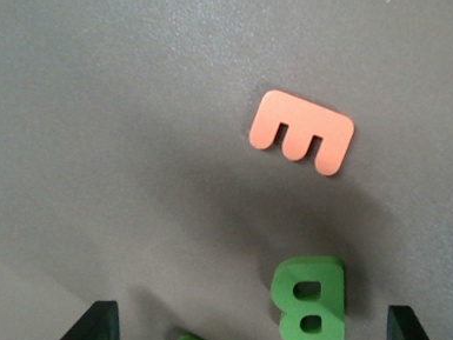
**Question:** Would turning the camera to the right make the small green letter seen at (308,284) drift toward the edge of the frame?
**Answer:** no

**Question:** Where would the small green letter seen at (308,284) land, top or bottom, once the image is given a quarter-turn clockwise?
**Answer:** bottom

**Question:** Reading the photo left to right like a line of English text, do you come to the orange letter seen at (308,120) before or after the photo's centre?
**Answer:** after

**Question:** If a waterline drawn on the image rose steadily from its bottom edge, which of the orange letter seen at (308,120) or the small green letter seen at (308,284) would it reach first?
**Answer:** the small green letter

